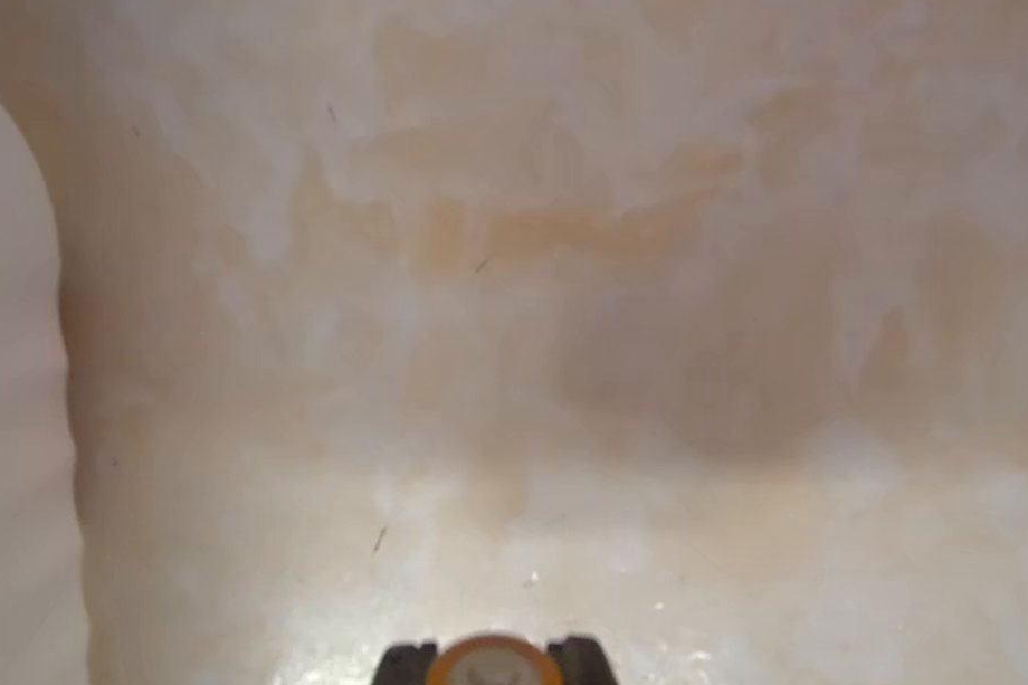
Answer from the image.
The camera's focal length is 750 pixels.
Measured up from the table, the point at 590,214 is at 0 cm.
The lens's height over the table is 14 cm.
